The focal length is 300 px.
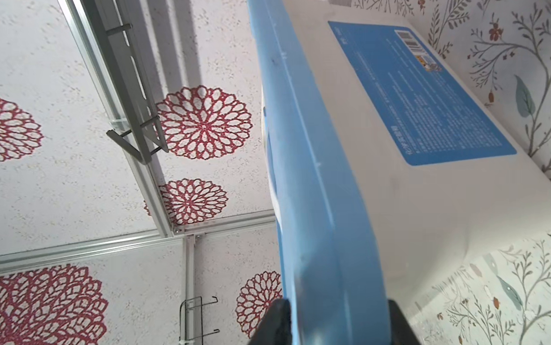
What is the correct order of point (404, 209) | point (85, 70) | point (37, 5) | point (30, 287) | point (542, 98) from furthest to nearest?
point (30, 287), point (85, 70), point (37, 5), point (542, 98), point (404, 209)

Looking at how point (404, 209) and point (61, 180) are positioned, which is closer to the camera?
point (404, 209)

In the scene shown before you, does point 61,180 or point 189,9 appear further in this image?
point 61,180

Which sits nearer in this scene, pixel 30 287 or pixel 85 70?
pixel 85 70

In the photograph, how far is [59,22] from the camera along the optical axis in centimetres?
50.9

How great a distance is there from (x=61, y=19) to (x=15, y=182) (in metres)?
0.39

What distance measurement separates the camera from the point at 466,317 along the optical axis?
11.83 inches

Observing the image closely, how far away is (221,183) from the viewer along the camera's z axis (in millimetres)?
876

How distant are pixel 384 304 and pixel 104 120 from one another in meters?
0.69

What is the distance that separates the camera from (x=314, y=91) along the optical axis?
116mm

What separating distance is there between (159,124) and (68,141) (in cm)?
25.3

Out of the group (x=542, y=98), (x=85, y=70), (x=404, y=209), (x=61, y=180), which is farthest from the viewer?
(x=61, y=180)

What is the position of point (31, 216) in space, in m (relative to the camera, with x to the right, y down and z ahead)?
(-0.552, 0.090, 0.838)

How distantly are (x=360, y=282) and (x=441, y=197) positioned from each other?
0.395 ft

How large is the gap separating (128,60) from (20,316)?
2.437 feet

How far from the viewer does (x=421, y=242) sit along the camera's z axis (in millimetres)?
149

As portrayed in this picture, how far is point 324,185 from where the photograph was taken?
0.09m

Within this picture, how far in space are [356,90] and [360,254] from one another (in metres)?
0.17

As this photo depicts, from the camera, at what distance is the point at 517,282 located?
0.23 m

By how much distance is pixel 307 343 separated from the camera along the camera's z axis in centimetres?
8.0

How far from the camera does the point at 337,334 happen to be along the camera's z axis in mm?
72

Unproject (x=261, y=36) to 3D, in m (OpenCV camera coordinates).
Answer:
(-0.007, -0.071, 0.166)

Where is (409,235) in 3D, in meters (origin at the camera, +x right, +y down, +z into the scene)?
(0.070, 0.031, 0.149)
